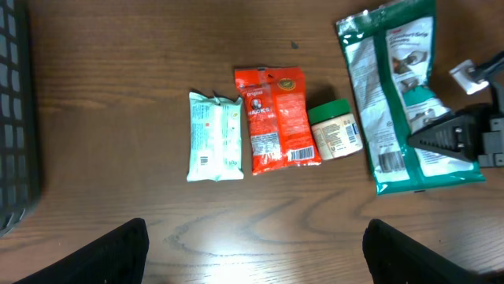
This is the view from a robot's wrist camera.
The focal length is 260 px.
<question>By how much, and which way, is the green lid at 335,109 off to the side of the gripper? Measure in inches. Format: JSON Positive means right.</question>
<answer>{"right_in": 4.7}</answer>
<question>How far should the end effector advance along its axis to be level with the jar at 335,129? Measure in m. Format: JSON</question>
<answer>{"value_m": 0.273}</answer>
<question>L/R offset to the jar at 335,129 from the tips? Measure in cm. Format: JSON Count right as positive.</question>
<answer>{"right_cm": 11.9}</answer>
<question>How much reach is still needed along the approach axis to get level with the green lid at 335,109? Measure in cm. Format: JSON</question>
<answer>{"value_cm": 28.7}</answer>
